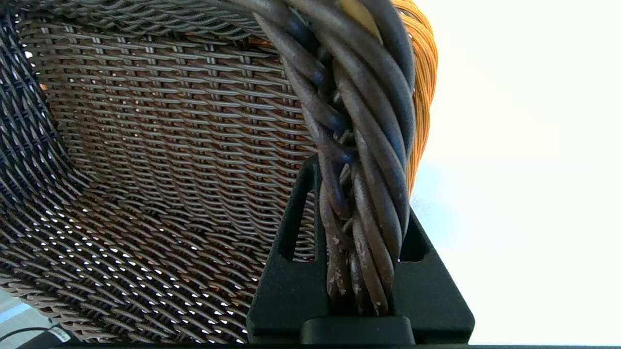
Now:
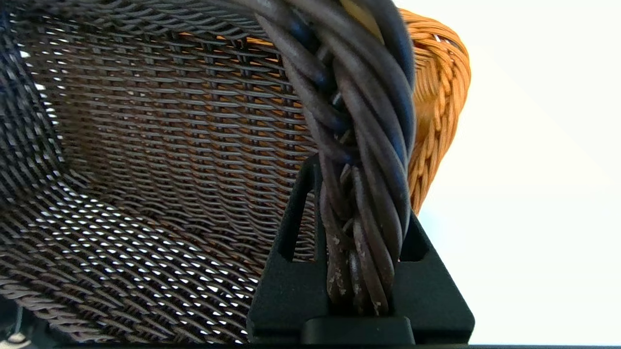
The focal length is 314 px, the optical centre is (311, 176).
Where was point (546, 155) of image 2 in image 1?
[588, 114]
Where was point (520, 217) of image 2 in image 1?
[569, 195]
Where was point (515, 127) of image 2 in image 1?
[538, 87]
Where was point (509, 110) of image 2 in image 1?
[526, 69]
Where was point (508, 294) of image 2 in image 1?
[574, 292]
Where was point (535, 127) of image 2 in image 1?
[566, 82]
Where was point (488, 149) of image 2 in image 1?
[510, 120]
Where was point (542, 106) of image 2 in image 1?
[570, 53]
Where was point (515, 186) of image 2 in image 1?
[555, 159]
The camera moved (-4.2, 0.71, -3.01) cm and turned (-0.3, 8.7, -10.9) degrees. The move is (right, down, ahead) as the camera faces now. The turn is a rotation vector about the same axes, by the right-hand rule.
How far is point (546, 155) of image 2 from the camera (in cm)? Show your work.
Same point in image 1: (588, 114)
Lens distortion: small
With the camera's turn undone = (588, 114) rotated by (0.3, -8.7, 10.9) degrees = (519, 163)
Shift in x = 519 − 546 = -27 px
Pixels from centre = 519 − 311 = 208 px
Depth = (focal length × move right − pixels from centre × move ahead) ÷ shift = (314 × (-4.2) − 208 × (-3.01)) ÷ (-27) = (-1318.8 − (-626.08)) ÷ (-27) = -692.72 ÷ (-27) = 25.7 cm
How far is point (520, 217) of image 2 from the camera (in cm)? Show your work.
Same point in image 1: (569, 195)
Lens distortion: small
With the camera's turn undone = (569, 195) rotated by (0.3, -8.7, 10.9) degrees = (491, 231)
Shift in x = 491 − 520 = -29 px
Pixels from centre = 491 − 311 = 180 px
Depth = (focal length × move right − pixels from centre × move ahead) ÷ shift = (314 × (-4.2) − 180 × (-3.01)) ÷ (-29) = (-1318.8 − (-541.8)) ÷ (-29) = -777 ÷ (-29) = 26.8 cm
